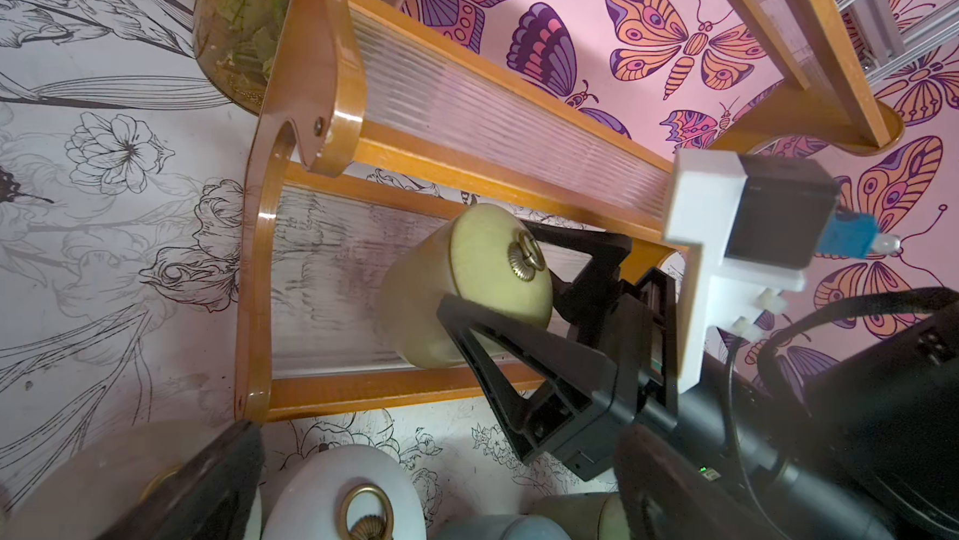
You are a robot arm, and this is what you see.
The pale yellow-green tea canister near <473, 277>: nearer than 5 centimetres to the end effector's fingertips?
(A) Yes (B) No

B

